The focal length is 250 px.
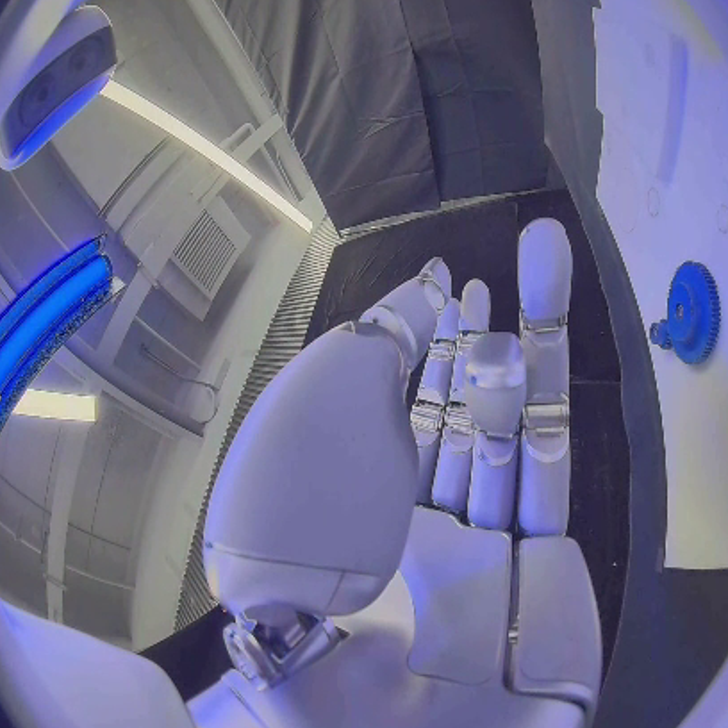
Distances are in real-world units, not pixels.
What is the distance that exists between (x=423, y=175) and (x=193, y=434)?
2033 mm

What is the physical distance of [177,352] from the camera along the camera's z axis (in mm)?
1689

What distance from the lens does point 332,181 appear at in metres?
1.20

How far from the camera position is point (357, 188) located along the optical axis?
1198 mm

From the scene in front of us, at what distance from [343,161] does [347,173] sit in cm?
5.9

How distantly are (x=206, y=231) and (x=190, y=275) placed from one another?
30.2 centimetres

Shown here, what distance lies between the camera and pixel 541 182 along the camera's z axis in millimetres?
835

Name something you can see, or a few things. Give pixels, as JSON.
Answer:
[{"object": "gear", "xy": [693, 309]}]

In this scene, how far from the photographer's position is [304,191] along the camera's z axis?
2.14 metres

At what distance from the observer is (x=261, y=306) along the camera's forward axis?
1830mm

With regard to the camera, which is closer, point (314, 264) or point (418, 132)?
point (418, 132)

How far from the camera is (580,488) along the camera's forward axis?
0.47 meters

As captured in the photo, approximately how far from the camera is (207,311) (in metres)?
1.86

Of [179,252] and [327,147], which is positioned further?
[179,252]

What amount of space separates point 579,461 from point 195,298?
2437 mm

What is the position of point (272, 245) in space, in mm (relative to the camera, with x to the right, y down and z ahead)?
(-861, -876, 2072)

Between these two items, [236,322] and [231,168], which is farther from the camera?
[236,322]

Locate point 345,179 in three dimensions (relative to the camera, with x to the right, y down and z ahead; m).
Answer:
(-0.113, -0.801, 1.173)
